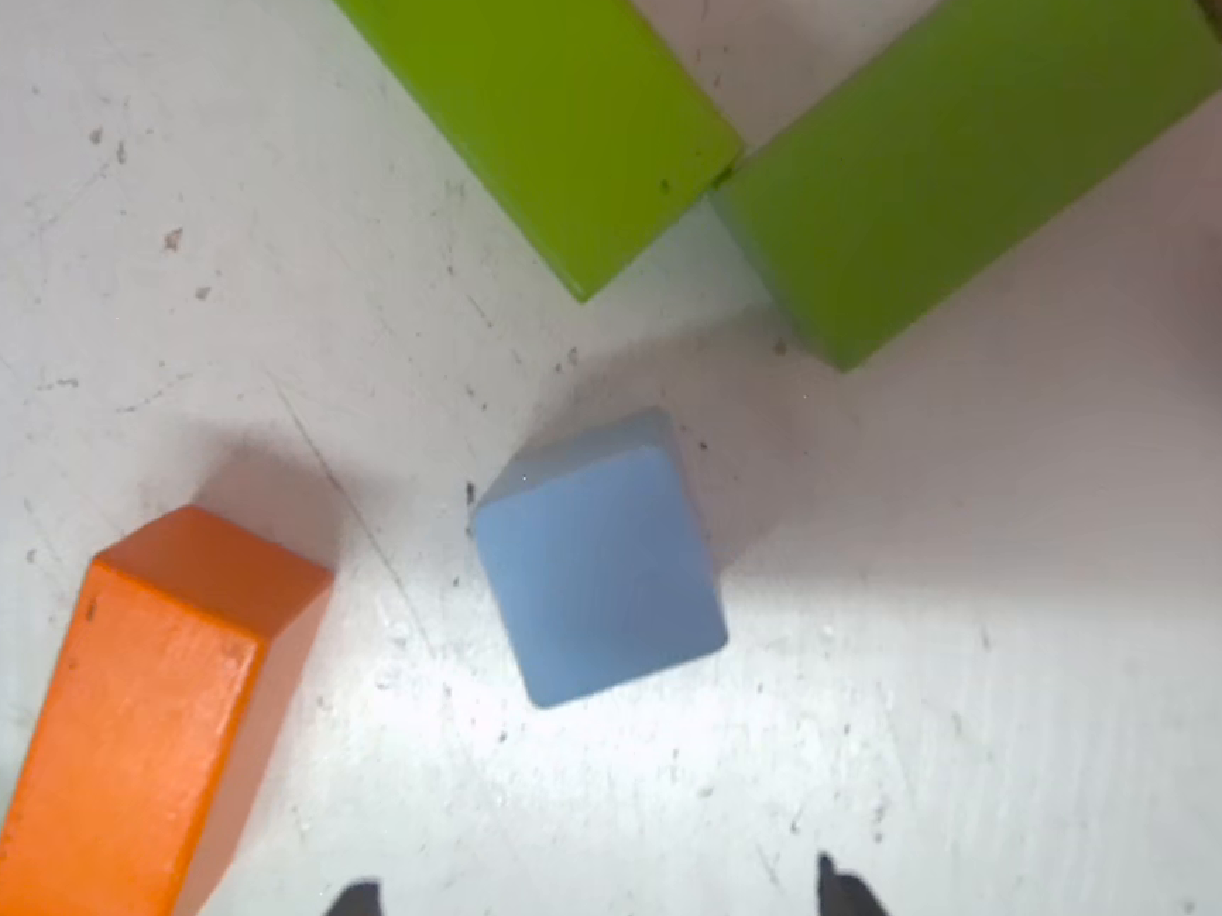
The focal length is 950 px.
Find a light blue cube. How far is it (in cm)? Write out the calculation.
Pixel: (594, 555)
Edge pixels: (496, 595), (700, 525)
Apparent size = sqrt((700 - 496)^2 + (595 - 525)^2) = 216 px
True size ≈ 3.1 cm
Depth = focal length * true size / apparent size = 950 * 3.1 / 216 = 13.6 cm
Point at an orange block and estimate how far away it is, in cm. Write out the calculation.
Pixel: (199, 609)
Edge pixels: (47, 699), (226, 772)
Apparent size = sqrt((226 - 47)^2 + (772 - 699)^2) = 193 px
True size ≈ 2.9 cm
Depth = focal length * true size / apparent size = 950 * 2.9 / 193 = 14.3 cm
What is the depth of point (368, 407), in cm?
16.3
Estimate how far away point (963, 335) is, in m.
0.16
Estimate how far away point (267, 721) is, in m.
0.16
